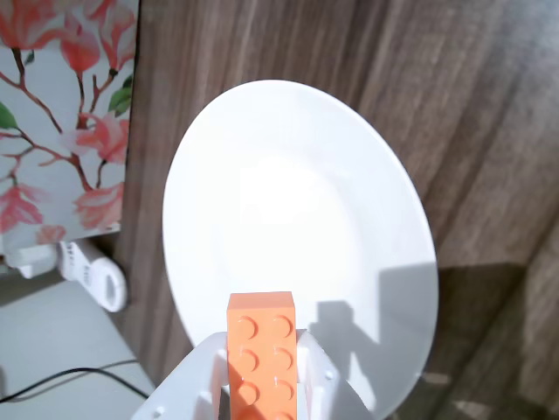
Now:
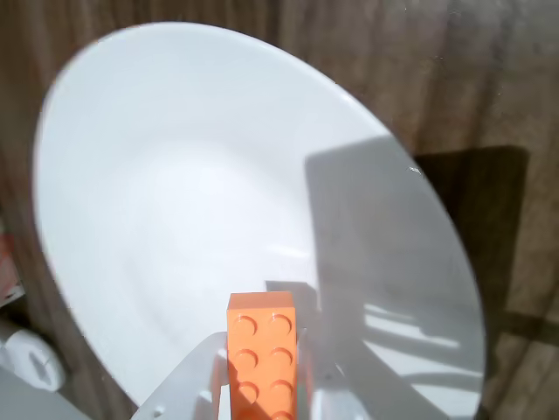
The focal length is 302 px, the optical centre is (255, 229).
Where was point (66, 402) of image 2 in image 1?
[113, 326]
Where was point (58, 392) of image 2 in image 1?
[111, 315]
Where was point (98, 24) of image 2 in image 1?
[248, 65]
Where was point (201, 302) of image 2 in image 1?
[252, 264]
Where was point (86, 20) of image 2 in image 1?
[241, 60]
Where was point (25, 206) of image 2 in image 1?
[149, 168]
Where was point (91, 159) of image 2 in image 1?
[214, 147]
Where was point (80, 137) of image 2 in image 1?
[213, 132]
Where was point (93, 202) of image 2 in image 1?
[204, 176]
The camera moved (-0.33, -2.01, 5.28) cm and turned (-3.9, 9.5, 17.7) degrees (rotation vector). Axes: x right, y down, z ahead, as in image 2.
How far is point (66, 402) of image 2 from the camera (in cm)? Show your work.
In image 1: (113, 326)
Lens distortion: small
Without the rotation = (113, 326) rotated by (3.9, -9.5, -17.7) degrees = (89, 360)
Shift in y = 360 - 402 = -42 px
Pixels from centre = 360 - 229 = 131 px
Depth = (focal length × move down - pixels from centre × move ahead) / shift = (302 × (-2.01) - 131 × 5.28) / (-42) = (-607.02 - 691.68) / (-42) = -1298.7 / (-42) = 30.9 cm
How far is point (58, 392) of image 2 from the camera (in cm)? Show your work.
In image 1: (111, 315)
Lens distortion: small
Without the rotation = (111, 315) rotated by (3.9, -9.5, -17.7) degrees = (82, 350)
Shift in y = 350 - 392 = -42 px
Pixels from centre = 350 - 229 = 121 px
Depth = (focal length × move down - pixels from centre × move ahead) / shift = (302 × (-2.01) - 121 × 5.28) / (-42) = (-607.02 - 638.88) / (-42) = -1245.9 / (-42) = 29.7 cm
